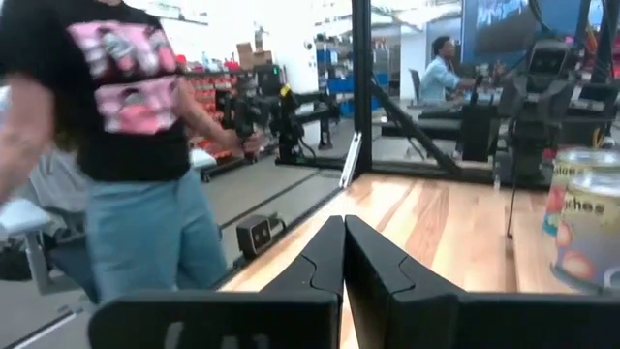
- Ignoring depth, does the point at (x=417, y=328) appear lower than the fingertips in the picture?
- Yes.
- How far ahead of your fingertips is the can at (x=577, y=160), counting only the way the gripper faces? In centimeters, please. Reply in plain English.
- Projected onto the approach axis, the distance from the fingertips to the can at (x=577, y=160) comes to 25.0 cm.
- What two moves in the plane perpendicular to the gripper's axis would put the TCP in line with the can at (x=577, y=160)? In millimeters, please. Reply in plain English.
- In the gripper frame, pointing the fingers straight at the can at (x=577, y=160) calls for a shift of 295 mm right and 53 mm down.
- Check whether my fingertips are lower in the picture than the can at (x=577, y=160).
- Yes.
